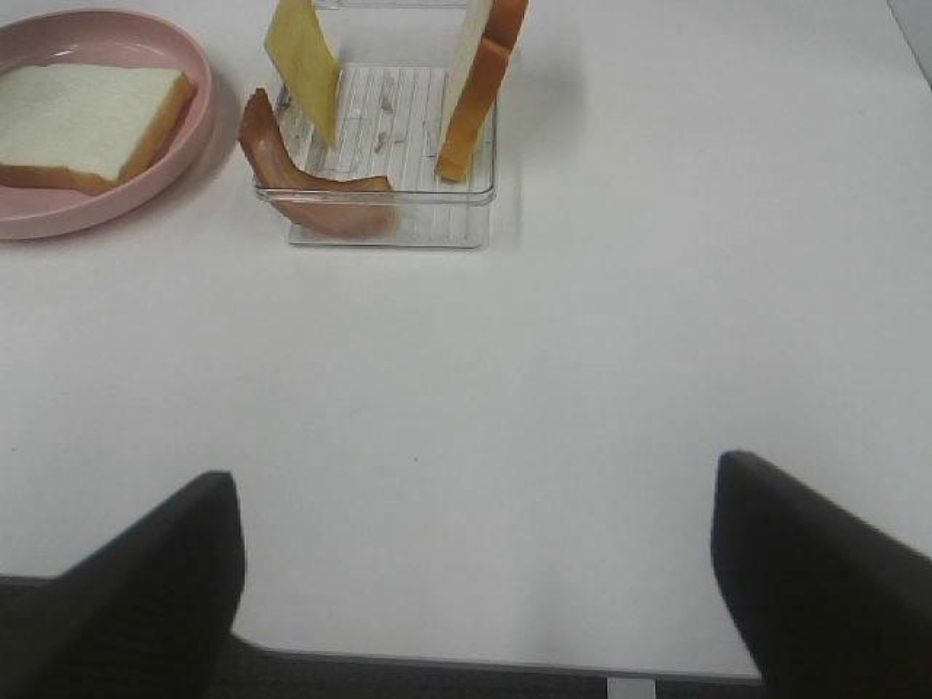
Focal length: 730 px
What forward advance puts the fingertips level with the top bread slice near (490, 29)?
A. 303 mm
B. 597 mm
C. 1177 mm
A

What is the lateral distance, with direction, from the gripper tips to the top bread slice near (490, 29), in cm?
1.9 cm to the right

